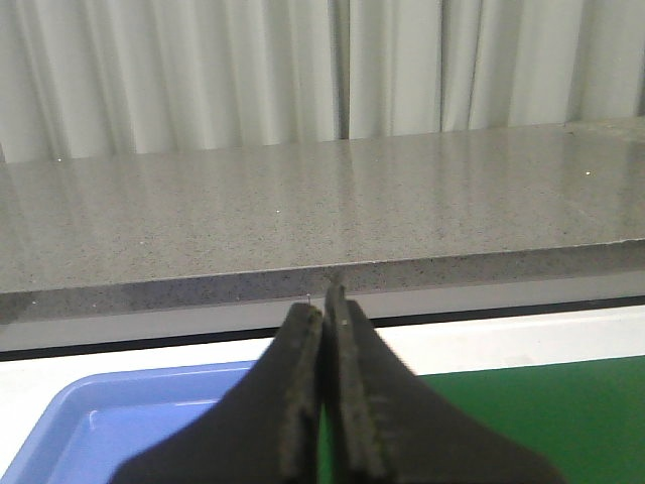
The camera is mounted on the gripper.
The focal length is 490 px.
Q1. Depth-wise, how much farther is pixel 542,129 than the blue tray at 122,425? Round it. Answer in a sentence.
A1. The additional distance from the camera to pixel 542,129, beyond the blue tray at 122,425, is 65 cm.

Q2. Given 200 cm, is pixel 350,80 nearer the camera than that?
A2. Yes

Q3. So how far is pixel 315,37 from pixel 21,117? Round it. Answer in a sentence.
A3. A string stretched from pixel 315,37 to pixel 21,117 would measure 68 cm.

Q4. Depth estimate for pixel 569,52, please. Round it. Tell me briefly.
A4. Measured from the camera, pixel 569,52 is 112 cm away.

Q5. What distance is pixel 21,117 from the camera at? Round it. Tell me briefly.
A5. The picture puts pixel 21,117 at a depth of 112 cm.

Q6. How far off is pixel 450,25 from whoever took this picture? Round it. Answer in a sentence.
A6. Relative to the camera, pixel 450,25 sits at a depth of 109 cm.

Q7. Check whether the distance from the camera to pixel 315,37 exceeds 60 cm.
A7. Yes

